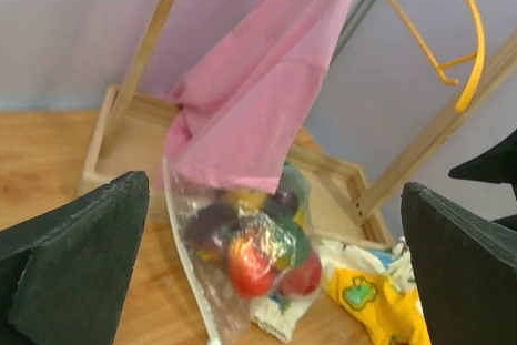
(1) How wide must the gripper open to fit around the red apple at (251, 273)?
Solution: 5.5 centimetres.
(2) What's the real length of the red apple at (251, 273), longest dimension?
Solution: 8.0 centimetres.
